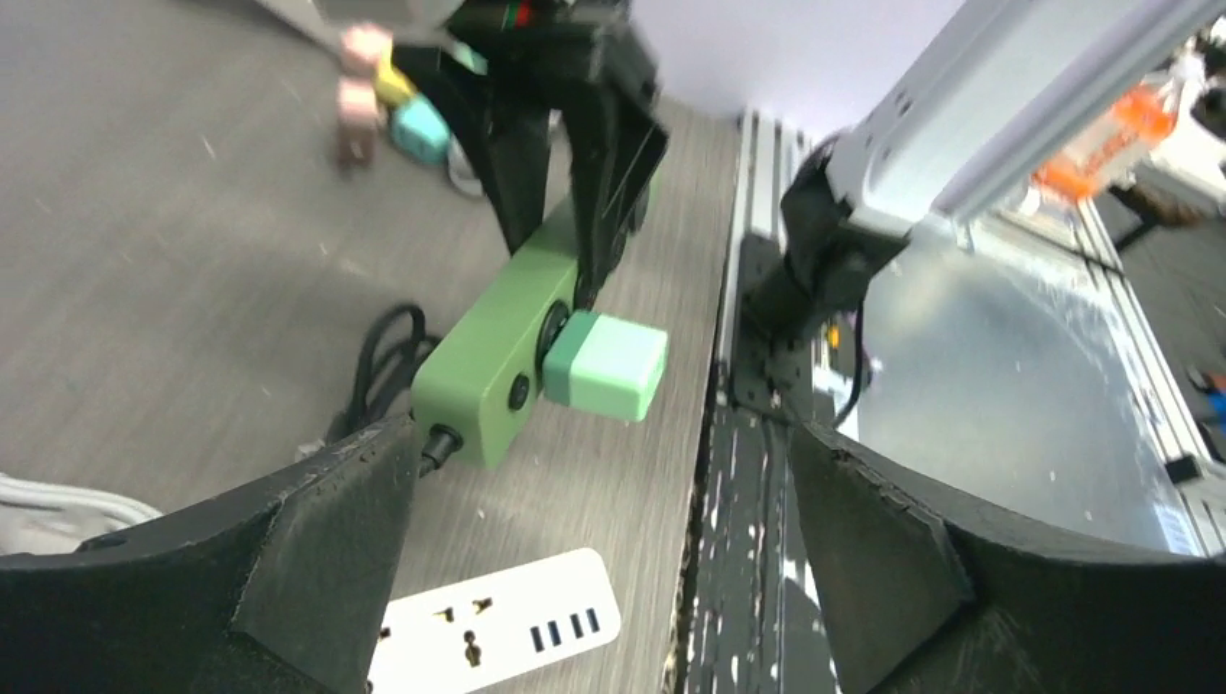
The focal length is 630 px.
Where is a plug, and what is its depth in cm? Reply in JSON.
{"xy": [607, 366], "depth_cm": 25.6}
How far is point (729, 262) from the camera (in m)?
0.565
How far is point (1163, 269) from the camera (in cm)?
249.6
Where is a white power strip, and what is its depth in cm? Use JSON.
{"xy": [492, 629], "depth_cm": 30.2}
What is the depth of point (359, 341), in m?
0.392
